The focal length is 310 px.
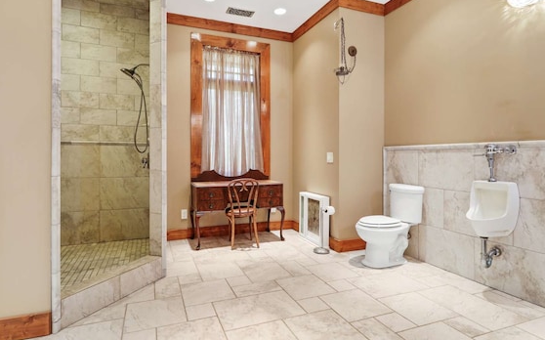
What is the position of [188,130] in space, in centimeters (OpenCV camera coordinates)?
(-115, -55, 423)

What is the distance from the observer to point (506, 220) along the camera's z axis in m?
2.46

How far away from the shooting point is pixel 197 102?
422cm

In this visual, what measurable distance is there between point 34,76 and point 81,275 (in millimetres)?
1648

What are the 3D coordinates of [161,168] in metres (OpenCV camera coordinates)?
(-1.03, -0.02, 2.85)

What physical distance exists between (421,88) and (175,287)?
3160 millimetres

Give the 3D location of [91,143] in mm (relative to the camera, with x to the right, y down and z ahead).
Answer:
(-2202, -328, 3717)

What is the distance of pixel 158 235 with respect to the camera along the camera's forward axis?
2910 millimetres

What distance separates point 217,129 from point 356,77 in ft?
6.38

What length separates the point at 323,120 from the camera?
3987 mm

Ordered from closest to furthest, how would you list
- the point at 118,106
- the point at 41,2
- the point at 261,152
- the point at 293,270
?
1. the point at 41,2
2. the point at 293,270
3. the point at 118,106
4. the point at 261,152

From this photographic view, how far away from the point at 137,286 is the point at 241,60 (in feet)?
10.7

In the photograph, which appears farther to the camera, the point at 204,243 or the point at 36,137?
the point at 204,243

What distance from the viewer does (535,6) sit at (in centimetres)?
237

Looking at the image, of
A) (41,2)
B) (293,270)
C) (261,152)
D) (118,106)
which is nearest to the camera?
(41,2)

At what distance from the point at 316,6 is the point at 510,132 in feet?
8.39

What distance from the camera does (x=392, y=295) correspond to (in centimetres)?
262

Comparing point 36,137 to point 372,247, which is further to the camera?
point 372,247

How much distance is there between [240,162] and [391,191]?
205 centimetres

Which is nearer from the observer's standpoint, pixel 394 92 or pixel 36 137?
pixel 36 137

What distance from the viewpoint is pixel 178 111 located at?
4164 mm

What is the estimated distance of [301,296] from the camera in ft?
8.50

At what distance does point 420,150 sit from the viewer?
3.38 m
